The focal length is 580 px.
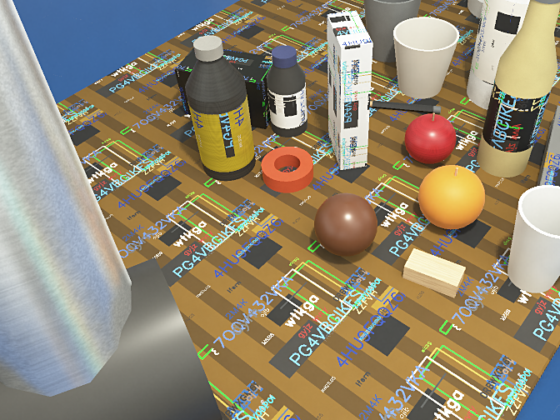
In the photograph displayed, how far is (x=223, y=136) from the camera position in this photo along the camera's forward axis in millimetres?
667

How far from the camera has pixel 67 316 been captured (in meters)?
0.27

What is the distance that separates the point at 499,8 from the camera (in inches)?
26.83

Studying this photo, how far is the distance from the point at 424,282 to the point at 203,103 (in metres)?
0.30

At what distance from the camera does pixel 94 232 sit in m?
0.28

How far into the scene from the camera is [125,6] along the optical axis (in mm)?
2748

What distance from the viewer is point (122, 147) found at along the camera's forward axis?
30.53 inches

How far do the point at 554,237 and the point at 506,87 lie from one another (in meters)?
0.19

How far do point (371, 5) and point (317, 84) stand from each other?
0.432ft

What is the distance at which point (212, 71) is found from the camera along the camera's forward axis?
62.3 centimetres

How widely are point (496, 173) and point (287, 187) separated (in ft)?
0.83

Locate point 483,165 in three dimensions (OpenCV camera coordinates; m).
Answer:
(0.247, -0.054, 0.696)

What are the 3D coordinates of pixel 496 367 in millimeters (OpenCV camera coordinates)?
(198, 144, 524)

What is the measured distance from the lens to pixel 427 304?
57.5 centimetres

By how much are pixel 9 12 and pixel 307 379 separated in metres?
0.40

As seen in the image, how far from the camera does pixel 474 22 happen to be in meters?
0.93

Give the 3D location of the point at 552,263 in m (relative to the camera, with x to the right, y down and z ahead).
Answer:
(0.253, 0.050, 0.530)

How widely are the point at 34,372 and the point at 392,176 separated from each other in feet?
1.67
